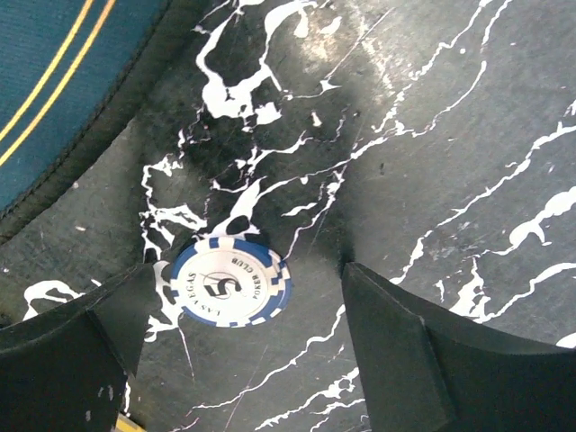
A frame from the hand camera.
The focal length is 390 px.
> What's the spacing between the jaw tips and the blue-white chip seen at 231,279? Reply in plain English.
The gap between the jaw tips and the blue-white chip seen at 231,279 is about 9 millimetres.
